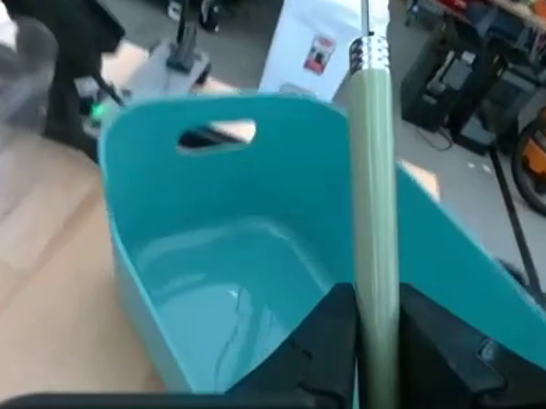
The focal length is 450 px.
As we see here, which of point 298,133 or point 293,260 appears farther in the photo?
point 293,260

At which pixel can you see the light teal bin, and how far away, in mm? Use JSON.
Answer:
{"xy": [226, 249], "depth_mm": 352}

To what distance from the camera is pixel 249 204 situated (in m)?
0.36

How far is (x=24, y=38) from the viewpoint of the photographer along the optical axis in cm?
32.4

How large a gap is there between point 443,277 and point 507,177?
2.45 metres

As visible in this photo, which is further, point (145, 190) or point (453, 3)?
point (453, 3)

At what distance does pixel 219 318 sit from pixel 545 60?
3.35 m

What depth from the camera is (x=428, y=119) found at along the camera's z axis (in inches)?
97.86

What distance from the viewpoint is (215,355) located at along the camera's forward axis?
0.29m

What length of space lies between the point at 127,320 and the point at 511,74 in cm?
258.2

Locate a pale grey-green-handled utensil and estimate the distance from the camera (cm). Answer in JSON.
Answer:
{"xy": [369, 179], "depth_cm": 8.8}

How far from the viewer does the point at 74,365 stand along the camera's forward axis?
0.859ft

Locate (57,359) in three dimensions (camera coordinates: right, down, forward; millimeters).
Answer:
(-119, 87, 262)

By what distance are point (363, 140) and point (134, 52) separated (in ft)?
1.52

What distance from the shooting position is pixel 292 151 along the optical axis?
333mm

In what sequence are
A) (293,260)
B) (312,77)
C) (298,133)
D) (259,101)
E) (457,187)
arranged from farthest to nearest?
(457,187) > (312,77) > (293,260) > (298,133) > (259,101)

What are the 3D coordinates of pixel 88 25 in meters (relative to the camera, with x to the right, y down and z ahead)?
(-0.124, -0.121, 0.328)

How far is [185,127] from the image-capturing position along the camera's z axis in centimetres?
27.5

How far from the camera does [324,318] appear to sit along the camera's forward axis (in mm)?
82
